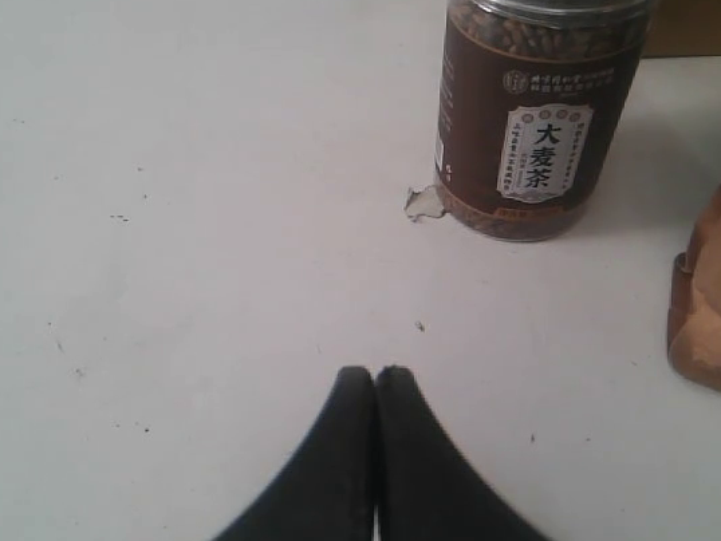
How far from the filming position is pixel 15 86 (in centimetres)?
37.6

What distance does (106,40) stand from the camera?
1.331 ft

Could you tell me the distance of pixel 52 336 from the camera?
267mm

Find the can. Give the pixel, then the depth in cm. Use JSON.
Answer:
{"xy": [543, 94], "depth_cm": 23.0}

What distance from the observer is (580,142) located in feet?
0.823

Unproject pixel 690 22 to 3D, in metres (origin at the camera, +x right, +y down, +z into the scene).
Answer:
(0.174, -0.131, 0.345)

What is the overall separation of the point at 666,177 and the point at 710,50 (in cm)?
10.4

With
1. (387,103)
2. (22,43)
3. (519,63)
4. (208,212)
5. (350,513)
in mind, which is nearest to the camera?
(350,513)

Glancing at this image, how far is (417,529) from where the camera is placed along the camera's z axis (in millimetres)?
70

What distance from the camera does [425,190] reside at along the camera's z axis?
31.8cm

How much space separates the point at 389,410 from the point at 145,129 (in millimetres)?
295

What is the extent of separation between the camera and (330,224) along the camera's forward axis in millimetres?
304

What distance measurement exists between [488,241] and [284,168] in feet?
0.357

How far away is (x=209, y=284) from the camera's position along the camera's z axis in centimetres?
28.2

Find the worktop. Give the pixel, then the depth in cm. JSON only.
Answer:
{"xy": [140, 150], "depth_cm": 34.0}

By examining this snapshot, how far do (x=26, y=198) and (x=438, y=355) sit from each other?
0.690 feet

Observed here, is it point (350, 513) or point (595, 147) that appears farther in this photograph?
point (595, 147)

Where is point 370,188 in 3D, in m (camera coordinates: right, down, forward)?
(0.005, -0.040, 0.319)
